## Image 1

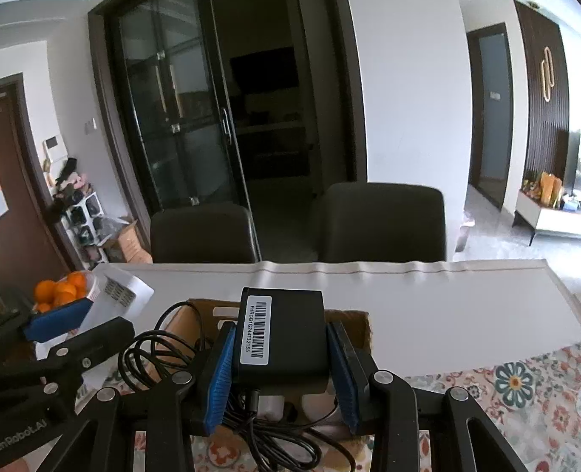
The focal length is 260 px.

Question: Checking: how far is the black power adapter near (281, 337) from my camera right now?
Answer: Roughly 11 centimeters.

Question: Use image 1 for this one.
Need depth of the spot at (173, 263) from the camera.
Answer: Close to 75 centimeters.

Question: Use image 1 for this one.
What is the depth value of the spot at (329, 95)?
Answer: About 133 centimeters.

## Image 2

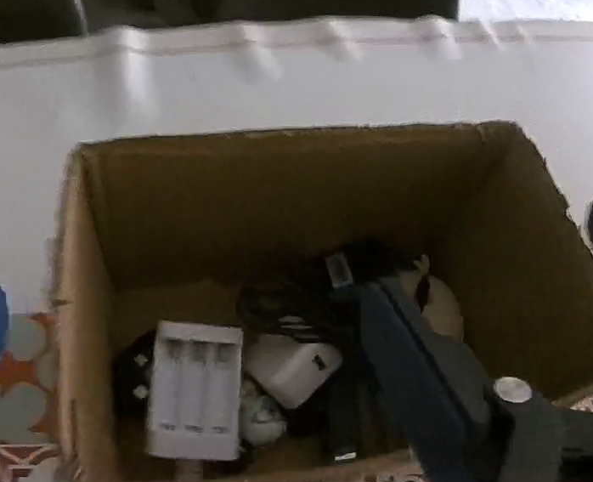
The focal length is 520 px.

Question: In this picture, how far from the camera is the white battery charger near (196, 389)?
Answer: 27 centimeters.

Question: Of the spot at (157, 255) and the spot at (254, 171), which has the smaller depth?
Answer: I'd say the spot at (254, 171).

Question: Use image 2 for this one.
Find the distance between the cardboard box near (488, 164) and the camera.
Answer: Looks like 29 centimeters.

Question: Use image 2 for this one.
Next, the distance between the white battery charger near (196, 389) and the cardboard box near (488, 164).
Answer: Roughly 20 centimeters.

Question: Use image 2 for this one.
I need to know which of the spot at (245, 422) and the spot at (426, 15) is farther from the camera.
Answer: I'd go with the spot at (426, 15).

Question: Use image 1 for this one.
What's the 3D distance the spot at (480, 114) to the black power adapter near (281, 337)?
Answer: roughly 389 centimeters

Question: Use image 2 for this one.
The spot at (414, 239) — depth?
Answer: It's 34 centimeters away.

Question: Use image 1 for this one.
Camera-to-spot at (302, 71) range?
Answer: Maybe 131 centimeters.

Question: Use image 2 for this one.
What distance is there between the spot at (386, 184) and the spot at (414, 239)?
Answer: Looks like 8 centimeters.

